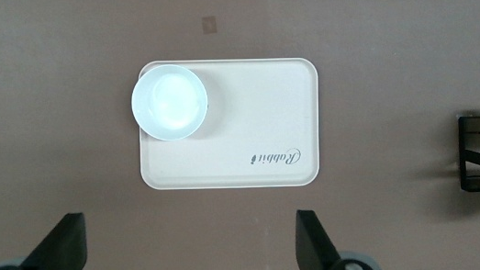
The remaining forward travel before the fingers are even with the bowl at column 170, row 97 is 43.1 cm.
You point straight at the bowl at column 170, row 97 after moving 6.5 cm left and 0.1 cm up.
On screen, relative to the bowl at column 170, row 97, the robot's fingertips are lower.
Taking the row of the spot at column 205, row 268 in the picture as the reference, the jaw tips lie above it.
